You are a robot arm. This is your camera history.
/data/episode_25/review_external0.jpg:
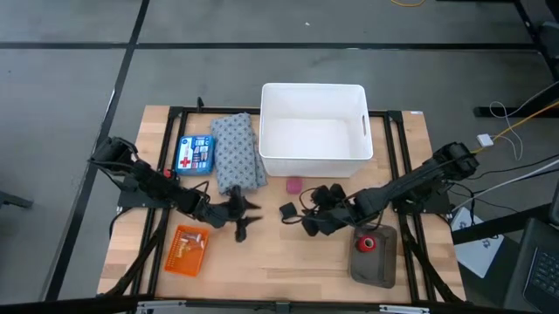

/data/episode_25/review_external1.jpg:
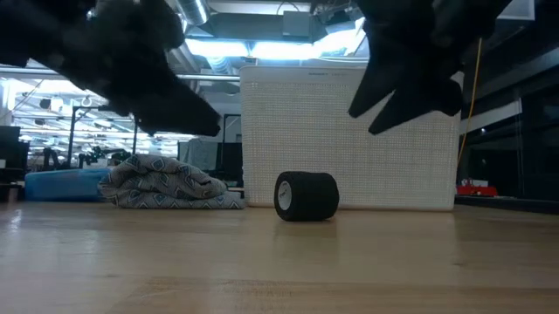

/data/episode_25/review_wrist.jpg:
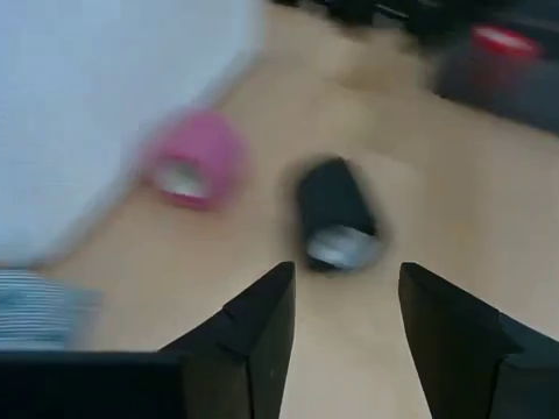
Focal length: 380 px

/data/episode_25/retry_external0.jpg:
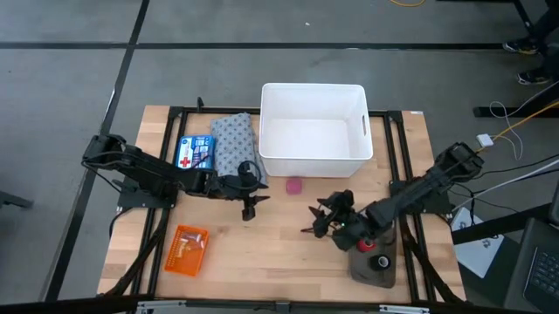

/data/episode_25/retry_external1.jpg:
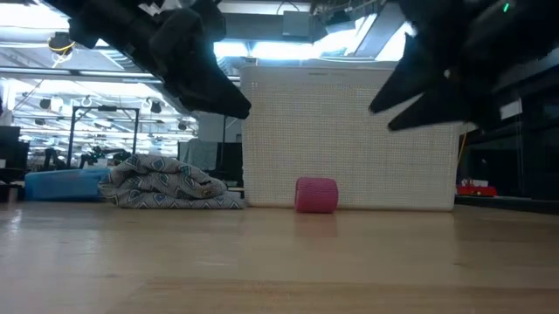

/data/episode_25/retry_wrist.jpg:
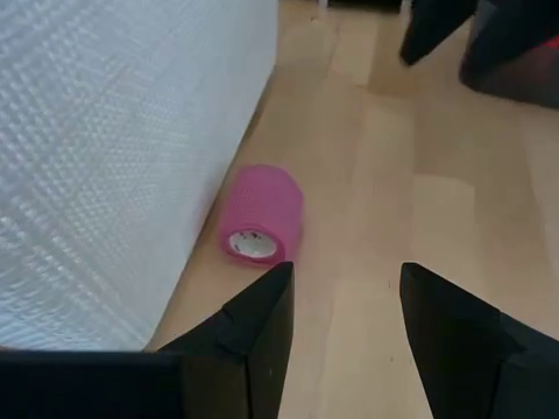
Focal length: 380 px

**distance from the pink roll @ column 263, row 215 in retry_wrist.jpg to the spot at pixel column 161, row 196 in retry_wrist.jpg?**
~6.2 cm

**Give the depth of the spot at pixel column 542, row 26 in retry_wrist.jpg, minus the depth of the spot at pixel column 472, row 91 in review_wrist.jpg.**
-17.9 cm

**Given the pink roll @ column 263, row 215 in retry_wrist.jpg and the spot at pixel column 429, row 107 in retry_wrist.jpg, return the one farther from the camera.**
The spot at pixel column 429, row 107 in retry_wrist.jpg

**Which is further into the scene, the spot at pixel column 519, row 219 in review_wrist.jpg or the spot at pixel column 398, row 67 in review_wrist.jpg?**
The spot at pixel column 398, row 67 in review_wrist.jpg

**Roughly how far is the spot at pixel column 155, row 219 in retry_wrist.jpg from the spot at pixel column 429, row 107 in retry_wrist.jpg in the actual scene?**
~29.6 cm

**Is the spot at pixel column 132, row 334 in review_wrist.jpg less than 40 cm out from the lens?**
Yes

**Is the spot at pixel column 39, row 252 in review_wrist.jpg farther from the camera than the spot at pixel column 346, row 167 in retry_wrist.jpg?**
No

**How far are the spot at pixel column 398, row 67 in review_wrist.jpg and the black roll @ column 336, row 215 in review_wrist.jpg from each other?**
~33.3 cm

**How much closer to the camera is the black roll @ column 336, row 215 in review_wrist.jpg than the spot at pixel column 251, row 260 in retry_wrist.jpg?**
6.2 cm

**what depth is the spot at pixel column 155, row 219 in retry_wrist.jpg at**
~22.5 cm

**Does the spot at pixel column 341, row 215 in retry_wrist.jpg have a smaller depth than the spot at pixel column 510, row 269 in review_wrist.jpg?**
No

